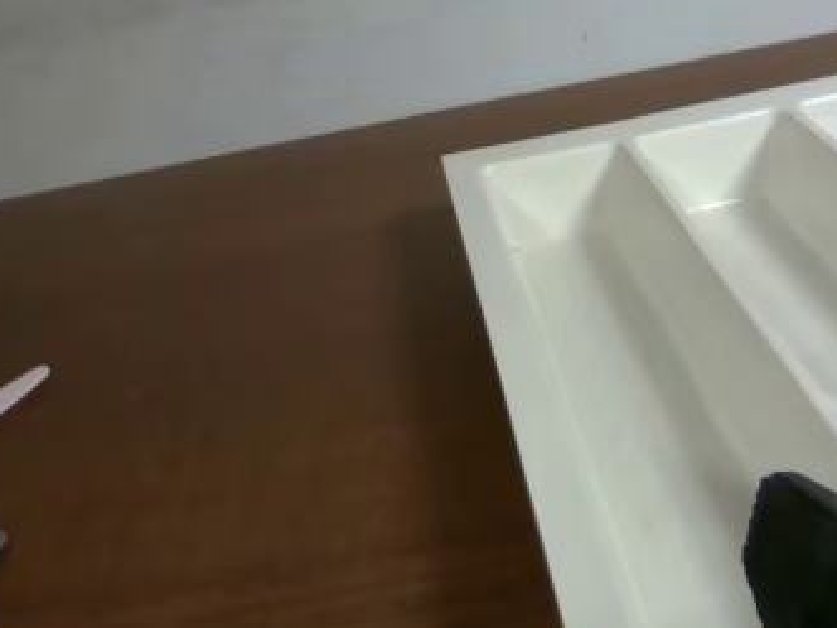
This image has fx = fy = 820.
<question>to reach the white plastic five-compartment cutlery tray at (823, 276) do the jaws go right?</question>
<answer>Yes.</answer>
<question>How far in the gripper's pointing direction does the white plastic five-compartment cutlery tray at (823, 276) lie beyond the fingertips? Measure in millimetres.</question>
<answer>249</answer>
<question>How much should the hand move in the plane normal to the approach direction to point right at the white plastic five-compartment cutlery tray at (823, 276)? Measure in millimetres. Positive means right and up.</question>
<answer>[204, -107]</answer>
